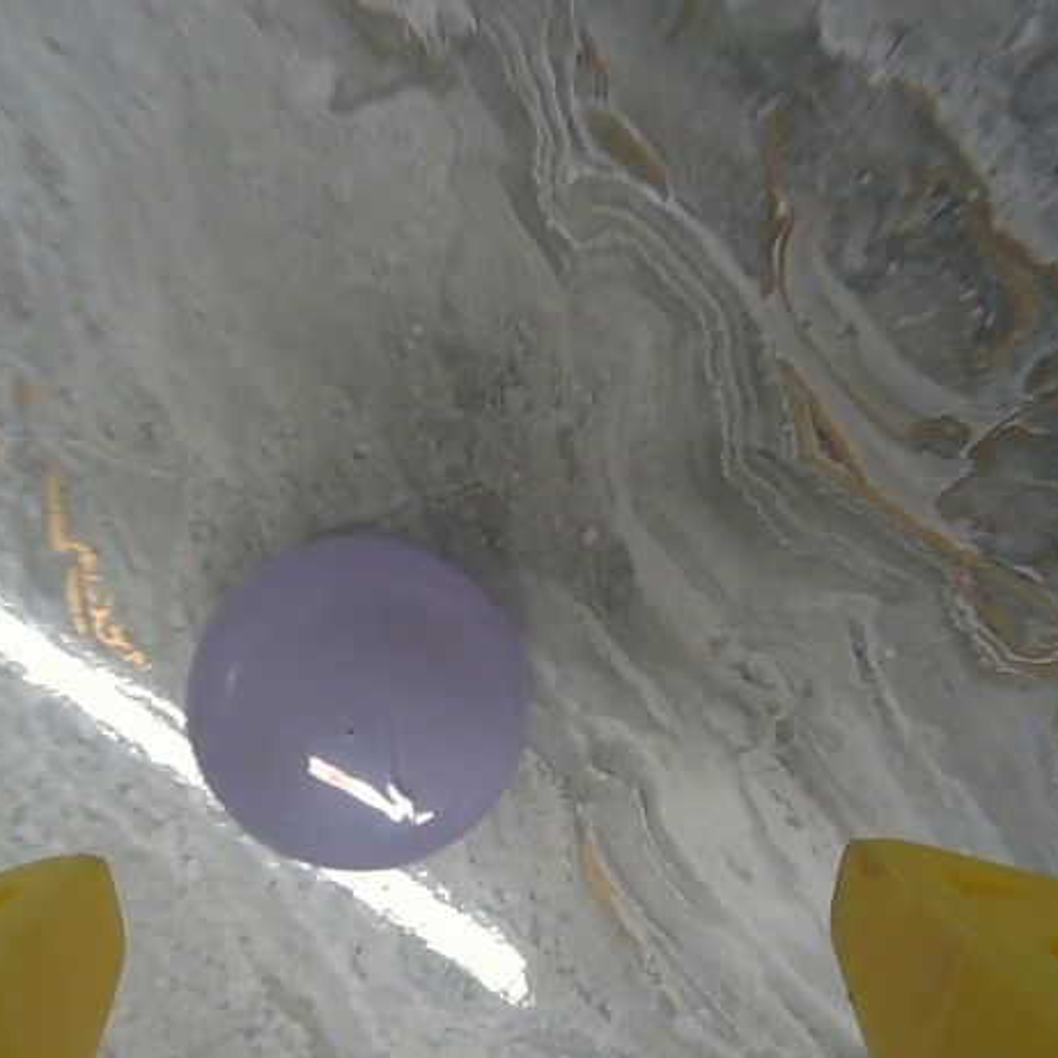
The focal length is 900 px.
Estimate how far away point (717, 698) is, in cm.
14.6
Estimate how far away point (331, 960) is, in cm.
15.1
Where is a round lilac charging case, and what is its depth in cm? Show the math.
Pixel: (361, 701)
Endpoints: (237, 584), (476, 822)
Size in the image = √((476 − 237)² + (822 − 584)²) = 337 px
Real size ≈ 5.0 cm
Distance = focal length × real size ÷ size in the image = 900 × 5.0 ÷ 337 = 13.4 cm
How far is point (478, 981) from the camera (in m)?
0.153
